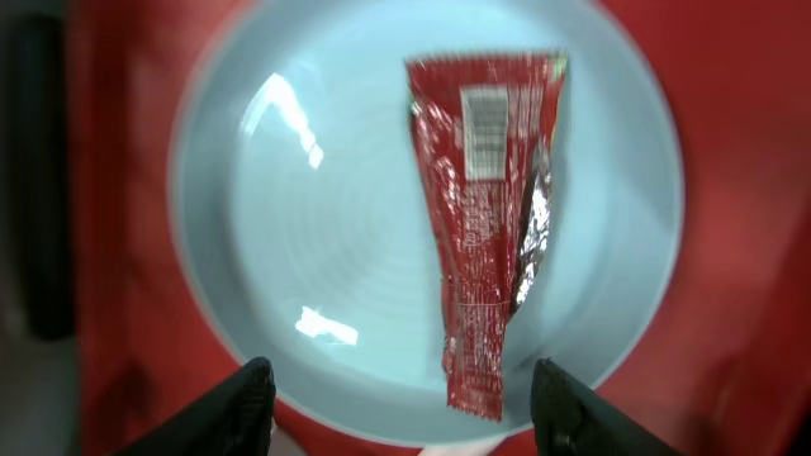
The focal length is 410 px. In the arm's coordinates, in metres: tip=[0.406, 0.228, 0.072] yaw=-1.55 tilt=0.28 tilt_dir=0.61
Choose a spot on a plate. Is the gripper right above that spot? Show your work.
Plate: pixel (302, 227)
Spot straight below the gripper: (431, 276)
Offset right in the image ≈ -0.056 m
Offset up in the image ≈ 0.018 m
Image right, in the arm's axes = (cos(yaw), sin(yaw)) = (cos(-1.55), sin(-1.55)) = (0.021, -1.000)
Image up, in the arm's axes = (-sin(yaw), cos(yaw)) = (1.000, 0.021)
Move = offset right × image right + offset up × image up = -0.056 × (0.021, -1.000) + 0.018 × (1.000, 0.021) = (0.017, 0.056) m
New position = tip + move = (0.406, 0.228) + (0.017, 0.056) = (0.423, 0.284) m
Distance to move = √(0.017² + 0.056²) = 0.059 m
Lined up (within 0.02 m)? 0.059 ≥ 0.02, so no
